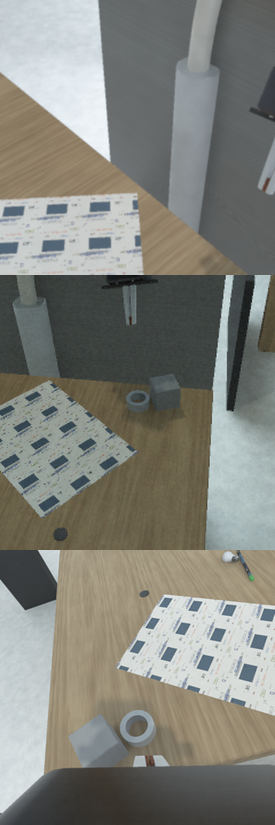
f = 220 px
When the block at (97, 744) and the bulb at (229, 557) are compared by distance to the camera, the closer is the block.
The camera is separated from the pencil at (245, 566) by 446 millimetres.
The estimated depth of the coin at (144, 593) from the camera is 488 millimetres.
Of the point at (11, 738) and the point at (58, 740), the lower depth value goes to the point at (58, 740).
